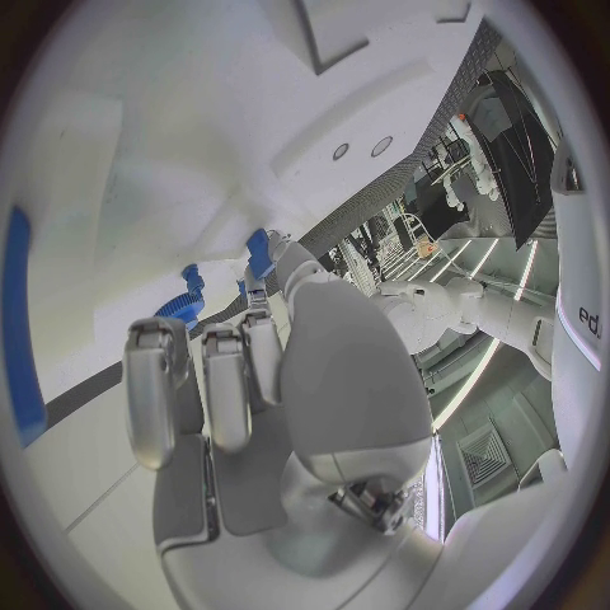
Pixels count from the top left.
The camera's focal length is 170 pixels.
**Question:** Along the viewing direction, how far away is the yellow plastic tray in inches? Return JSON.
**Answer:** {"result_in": null}

**Question:** At which pixel can you see the blue gear, and how far away, in inches? Return JSON.
**Answer:** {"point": [179, 306], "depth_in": 5.5}

**Question:** Seen from the camera, which is farther off, point <179, 233> or point <230, 273>? Return JSON.
**Answer:** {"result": "point <230, 273>"}

